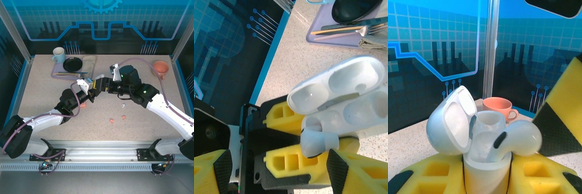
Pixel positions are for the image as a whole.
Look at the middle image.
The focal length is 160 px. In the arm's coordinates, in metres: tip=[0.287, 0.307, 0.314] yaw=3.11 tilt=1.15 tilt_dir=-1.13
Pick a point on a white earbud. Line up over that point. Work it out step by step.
White earbud: pixel (319, 143)
Where the gripper would land: (300, 160)
Offset right in the picture ≈ 0.018 m
Offset up in the picture ≈ 0.008 m
Picture right, in the arm's axes = (cos(yaw), sin(yaw)) = (cos(3.11), sin(3.11)) = (-1.000, 0.032)
Picture up, in the arm's axes = (-sin(yaw), cos(yaw)) = (-0.032, -1.000)
Move = offset right * picture right + offset up * picture up = 0.018 * (-1.000, 0.032) + 0.008 * (-0.032, -1.000) = (-0.018, -0.007) m
New position = tip + move = (0.287, 0.307) + (-0.018, -0.007) = (0.269, 0.300) m
Distance to move = sqrt((-0.018)^2 + (-0.007)^2) = 0.019 m
Lined up to begin with (within 0.02 m)? 0.019 < 0.02, so yes
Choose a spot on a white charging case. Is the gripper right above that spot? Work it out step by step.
White charging case: pixel (357, 97)
Where the gripper would land: (300, 160)
Offset right in the picture ≈ 0.044 m
Offset up in the picture ≈ 0.030 m
Picture right, in the arm's axes = (cos(yaw), sin(yaw)) = (cos(3.11), sin(3.11)) = (-1.000, 0.032)
Picture up, in the arm's axes = (-sin(yaw), cos(yaw)) = (-0.032, -1.000)
Move = offset right * picture right + offset up * picture up = 0.044 * (-1.000, 0.032) + 0.030 * (-0.032, -1.000) = (-0.045, -0.029) m
New position = tip + move = (0.287, 0.307) + (-0.045, -0.029) = (0.242, 0.278) m
Distance to move = sqrt((-0.045)^2 + (-0.029)^2) = 0.054 m
Lined up (within 0.02 m)? 0.054 >= 0.02, so no
